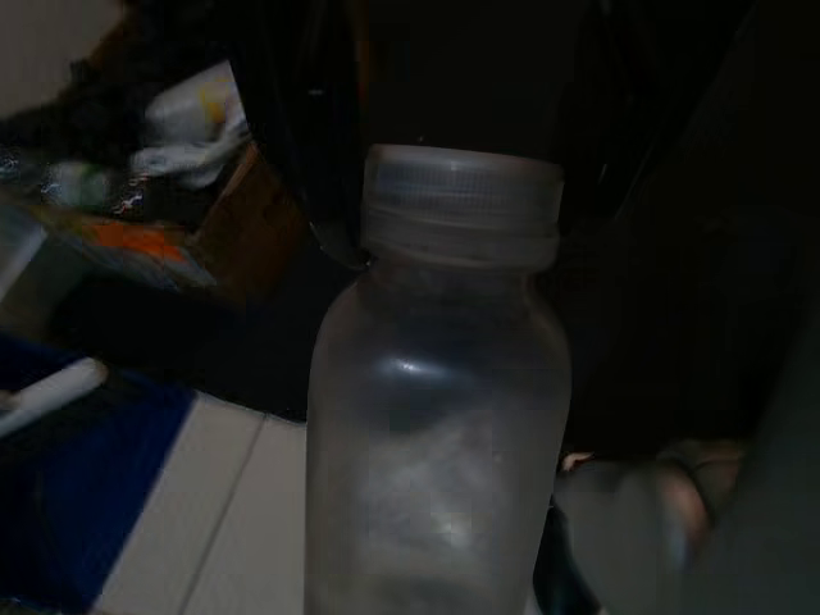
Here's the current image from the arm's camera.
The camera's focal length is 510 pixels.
Input: Reading the picture as a north-up map, is the white cap at pixel (459, 208) further north than the bottle at pixel (440, 393)?
Output: Yes
Input: Using screen coordinates where y increases downward, is the dy needed to move a cursor from the white cap at pixel (459, 208) to the bottle at pixel (440, 393) positive or negative?
Output: Positive
